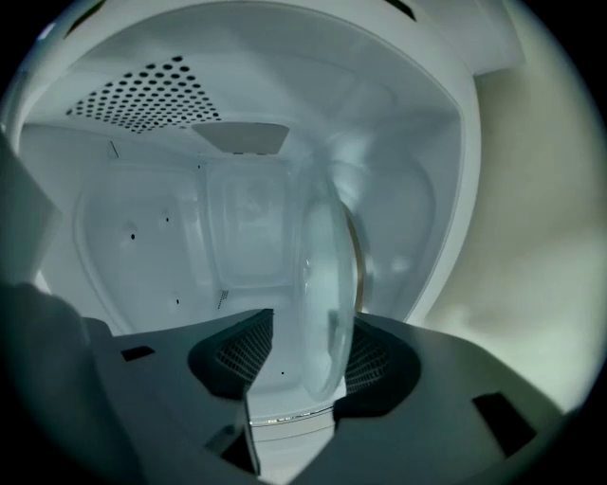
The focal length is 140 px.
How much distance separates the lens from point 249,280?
12.51 inches

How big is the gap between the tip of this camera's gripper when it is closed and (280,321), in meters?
0.20

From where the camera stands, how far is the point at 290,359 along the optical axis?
0.629ft

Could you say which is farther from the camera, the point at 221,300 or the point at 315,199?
the point at 221,300

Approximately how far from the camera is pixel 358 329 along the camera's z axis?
0.07m

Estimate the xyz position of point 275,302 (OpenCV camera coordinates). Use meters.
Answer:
(-0.064, 0.140, 0.315)

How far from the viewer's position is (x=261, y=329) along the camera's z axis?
80 millimetres

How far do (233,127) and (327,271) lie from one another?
0.17 meters

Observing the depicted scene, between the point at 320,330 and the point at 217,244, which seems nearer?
the point at 320,330

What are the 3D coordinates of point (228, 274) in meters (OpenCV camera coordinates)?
(-0.168, 0.072, 0.297)

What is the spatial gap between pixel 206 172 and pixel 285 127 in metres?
0.20

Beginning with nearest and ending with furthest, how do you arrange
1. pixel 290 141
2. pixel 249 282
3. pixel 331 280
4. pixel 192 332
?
1. pixel 192 332
2. pixel 290 141
3. pixel 331 280
4. pixel 249 282

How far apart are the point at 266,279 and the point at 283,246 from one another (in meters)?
0.09

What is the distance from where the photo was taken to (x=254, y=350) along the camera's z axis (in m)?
0.07

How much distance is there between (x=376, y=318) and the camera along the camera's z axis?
7.4 centimetres

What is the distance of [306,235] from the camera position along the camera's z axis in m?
0.20

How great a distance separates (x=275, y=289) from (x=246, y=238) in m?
0.14

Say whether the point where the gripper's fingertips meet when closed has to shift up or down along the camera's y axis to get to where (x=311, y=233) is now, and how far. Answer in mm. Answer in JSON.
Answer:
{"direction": "up", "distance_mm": 65}

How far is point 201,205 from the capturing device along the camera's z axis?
225 millimetres

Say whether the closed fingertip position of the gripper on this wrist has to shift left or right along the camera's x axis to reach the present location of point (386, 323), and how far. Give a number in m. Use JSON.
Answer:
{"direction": "right", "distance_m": 0.053}

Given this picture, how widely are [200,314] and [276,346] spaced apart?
142mm

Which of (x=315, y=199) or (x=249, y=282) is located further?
(x=249, y=282)

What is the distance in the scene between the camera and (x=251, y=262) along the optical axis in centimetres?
30.3

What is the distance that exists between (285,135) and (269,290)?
31.5 cm

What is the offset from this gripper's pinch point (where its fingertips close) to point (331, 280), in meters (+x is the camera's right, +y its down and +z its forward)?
(0.040, -0.008, 0.054)

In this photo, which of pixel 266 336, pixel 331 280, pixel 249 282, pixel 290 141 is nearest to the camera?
pixel 266 336

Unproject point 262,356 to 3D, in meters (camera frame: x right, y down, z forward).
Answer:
(-0.029, 0.081, 0.084)
